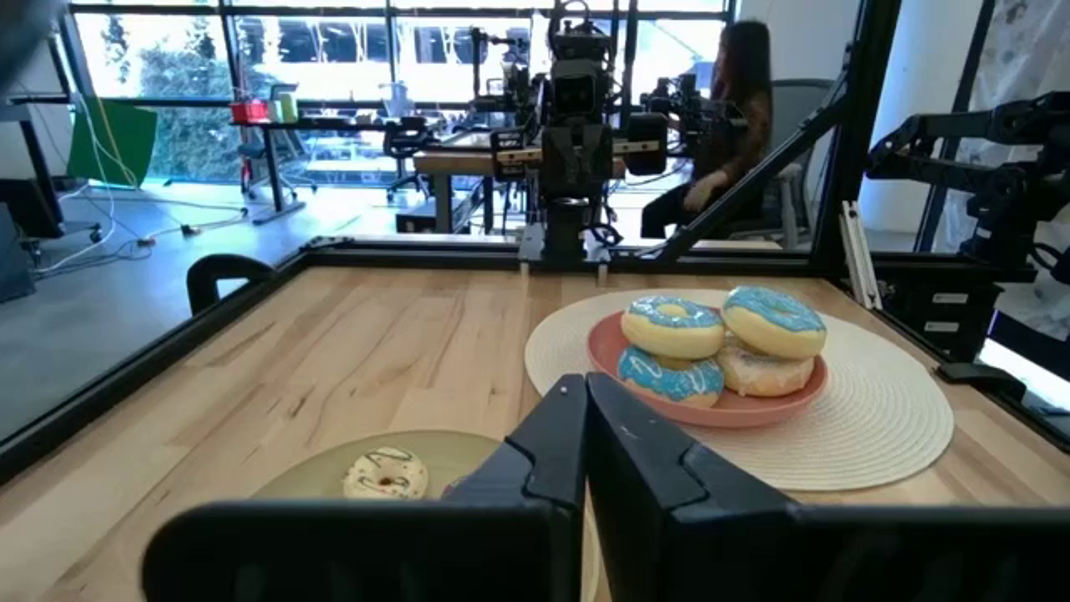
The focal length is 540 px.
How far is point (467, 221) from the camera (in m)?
2.82
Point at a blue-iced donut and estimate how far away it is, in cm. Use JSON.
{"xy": [674, 326], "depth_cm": 41.8}
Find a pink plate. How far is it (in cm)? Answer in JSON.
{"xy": [741, 412], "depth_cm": 38.4}
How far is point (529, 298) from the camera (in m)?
0.67
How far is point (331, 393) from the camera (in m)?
0.45
